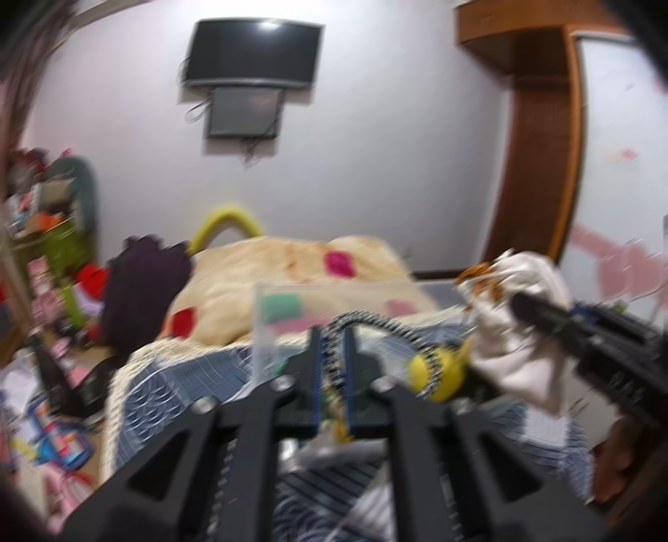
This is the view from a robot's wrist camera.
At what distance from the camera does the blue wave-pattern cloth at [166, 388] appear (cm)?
19.2 cm
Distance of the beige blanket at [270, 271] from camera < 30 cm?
nope
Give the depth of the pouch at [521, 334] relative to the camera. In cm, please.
12.7 cm
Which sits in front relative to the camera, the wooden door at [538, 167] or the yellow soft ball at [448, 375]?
the yellow soft ball
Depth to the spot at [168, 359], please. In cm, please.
24.0 cm
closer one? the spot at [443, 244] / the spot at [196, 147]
the spot at [196, 147]
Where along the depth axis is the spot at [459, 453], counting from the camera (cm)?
5.1 cm
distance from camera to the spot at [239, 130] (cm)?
113.7 cm
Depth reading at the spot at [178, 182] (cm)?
120.0 cm
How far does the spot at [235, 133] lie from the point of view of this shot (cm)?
113.7 cm
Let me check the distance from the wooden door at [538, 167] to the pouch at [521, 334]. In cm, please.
217.2 cm
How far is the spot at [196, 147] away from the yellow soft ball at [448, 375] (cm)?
149.9 cm
